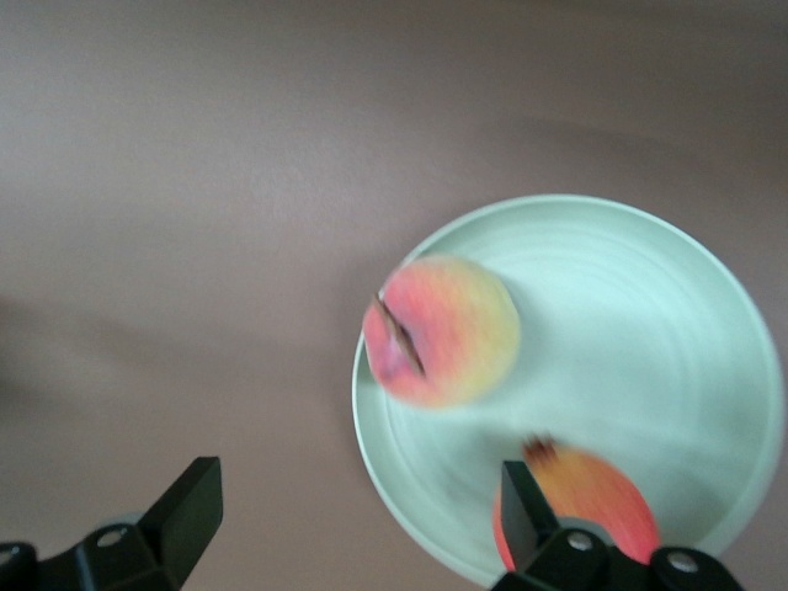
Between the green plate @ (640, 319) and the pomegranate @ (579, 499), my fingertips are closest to the pomegranate.
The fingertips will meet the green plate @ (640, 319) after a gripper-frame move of 0.155 m right, 0.033 m up and 0.117 m forward.
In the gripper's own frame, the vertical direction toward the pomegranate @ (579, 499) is down.
